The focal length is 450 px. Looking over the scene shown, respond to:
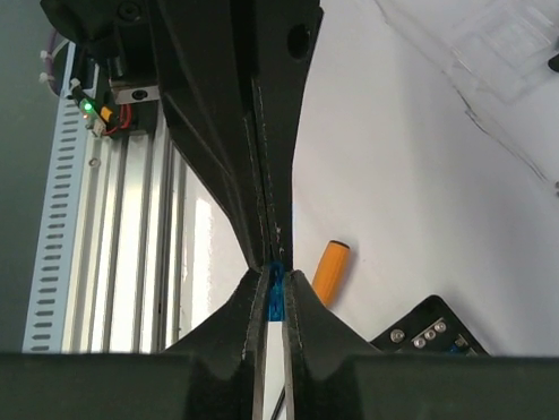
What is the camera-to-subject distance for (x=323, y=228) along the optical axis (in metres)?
0.405

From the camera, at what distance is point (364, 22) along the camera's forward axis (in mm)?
481

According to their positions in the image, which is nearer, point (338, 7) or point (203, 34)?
point (203, 34)

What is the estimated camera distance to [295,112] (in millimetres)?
141

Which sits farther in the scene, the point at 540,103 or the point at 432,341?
the point at 540,103

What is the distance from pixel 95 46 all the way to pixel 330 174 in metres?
0.268

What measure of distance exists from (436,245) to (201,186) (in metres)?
0.229

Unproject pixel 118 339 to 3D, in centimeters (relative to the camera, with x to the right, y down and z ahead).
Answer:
(-14.7, 11.8, 40.2)

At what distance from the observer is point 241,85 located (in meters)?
0.134

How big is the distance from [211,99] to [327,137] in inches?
12.49

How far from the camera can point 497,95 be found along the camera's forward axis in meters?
0.421

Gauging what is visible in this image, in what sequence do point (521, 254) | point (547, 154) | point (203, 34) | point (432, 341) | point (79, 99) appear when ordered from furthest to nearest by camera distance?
point (79, 99) > point (547, 154) > point (521, 254) > point (432, 341) > point (203, 34)

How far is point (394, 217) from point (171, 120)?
0.267 meters

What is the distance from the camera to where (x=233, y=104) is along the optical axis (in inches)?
5.27

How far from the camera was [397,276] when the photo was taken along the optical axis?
14.88 inches

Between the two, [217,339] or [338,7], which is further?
[338,7]

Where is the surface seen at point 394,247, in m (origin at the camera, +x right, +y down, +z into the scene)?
(0.100, 0.033, 0.388)

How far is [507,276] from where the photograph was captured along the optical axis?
363 millimetres

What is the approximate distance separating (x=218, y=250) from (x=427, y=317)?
194 millimetres

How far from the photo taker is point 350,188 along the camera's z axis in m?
0.415

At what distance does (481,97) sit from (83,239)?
41.2 cm

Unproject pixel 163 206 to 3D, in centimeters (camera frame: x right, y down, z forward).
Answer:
(-11.5, -0.3, 44.3)

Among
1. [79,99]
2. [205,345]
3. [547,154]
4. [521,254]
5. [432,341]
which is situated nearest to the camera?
[205,345]
